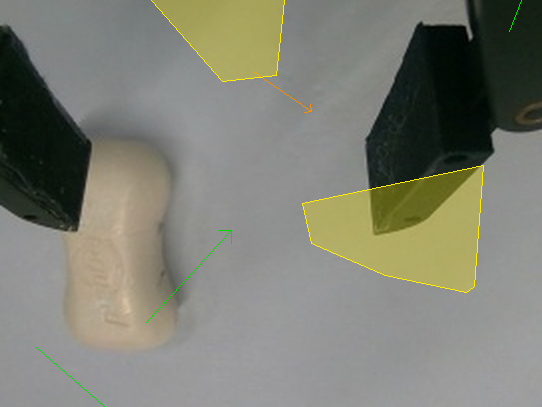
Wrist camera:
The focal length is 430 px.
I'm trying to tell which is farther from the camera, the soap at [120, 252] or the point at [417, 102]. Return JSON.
{"answer": "soap at [120, 252]"}

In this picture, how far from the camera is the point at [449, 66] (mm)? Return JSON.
{"answer_mm": 76}

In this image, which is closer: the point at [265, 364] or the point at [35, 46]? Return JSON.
{"answer": "point at [35, 46]"}

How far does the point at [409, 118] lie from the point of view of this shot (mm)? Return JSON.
{"answer_mm": 84}

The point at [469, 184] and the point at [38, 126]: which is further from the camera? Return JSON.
{"answer": "point at [469, 184]"}

